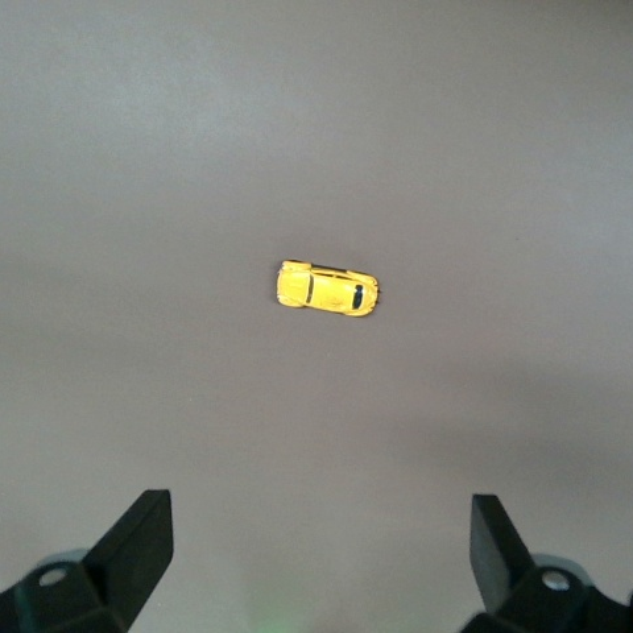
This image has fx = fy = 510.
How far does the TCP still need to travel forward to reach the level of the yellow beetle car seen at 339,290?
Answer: Looks like 370 mm.
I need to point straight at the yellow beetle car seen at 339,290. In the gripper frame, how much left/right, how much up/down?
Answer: You'd move 6 mm to the left and 46 mm up.
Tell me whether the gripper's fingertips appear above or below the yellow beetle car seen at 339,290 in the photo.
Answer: In the photo, the gripper's fingertips are below the yellow beetle car seen at 339,290.
